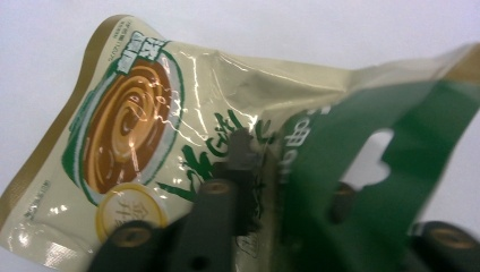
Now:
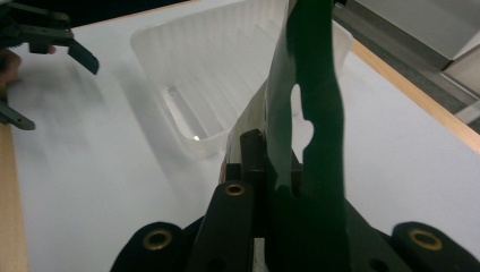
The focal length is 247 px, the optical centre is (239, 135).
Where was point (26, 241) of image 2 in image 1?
out of view
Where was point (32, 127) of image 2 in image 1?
out of view
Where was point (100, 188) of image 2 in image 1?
out of view
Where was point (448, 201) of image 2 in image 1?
out of view
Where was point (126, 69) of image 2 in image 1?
out of view
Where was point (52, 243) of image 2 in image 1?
out of view
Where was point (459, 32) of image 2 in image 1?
out of view
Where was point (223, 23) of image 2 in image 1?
out of view
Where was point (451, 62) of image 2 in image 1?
out of view
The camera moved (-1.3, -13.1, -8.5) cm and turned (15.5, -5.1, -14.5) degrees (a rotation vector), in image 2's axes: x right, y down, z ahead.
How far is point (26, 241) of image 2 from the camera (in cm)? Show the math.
Same point in image 1: out of view, so can't triangulate
Depth: about 23.3 cm
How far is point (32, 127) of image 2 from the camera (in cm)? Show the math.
Same point in image 1: out of view, so can't triangulate
Depth: about 24.6 cm
